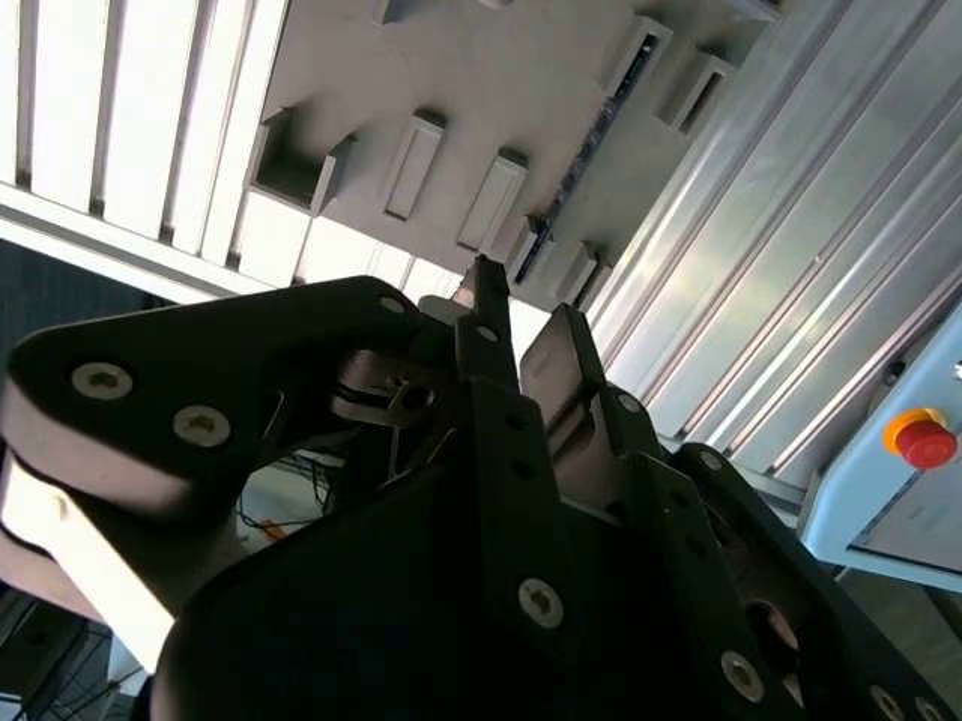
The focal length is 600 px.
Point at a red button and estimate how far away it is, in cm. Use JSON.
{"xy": [923, 442], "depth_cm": 34.6}
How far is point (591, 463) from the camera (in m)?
0.12
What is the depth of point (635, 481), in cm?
10.1
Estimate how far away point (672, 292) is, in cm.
35.9
